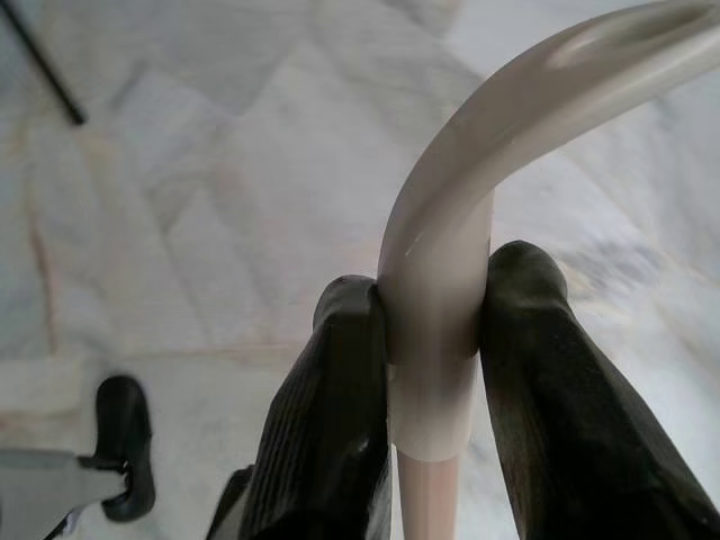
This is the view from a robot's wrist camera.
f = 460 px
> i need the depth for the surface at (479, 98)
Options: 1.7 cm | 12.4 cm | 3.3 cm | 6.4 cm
6.4 cm
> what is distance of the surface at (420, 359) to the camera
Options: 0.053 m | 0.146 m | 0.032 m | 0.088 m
0.088 m
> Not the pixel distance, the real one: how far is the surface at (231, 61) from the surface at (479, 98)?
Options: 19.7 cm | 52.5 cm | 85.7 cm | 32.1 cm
85.7 cm
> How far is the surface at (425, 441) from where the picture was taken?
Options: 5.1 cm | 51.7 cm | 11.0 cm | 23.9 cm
11.0 cm
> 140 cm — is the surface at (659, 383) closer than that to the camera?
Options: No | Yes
Yes
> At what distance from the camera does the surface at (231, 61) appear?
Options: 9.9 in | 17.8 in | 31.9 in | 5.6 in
31.9 in
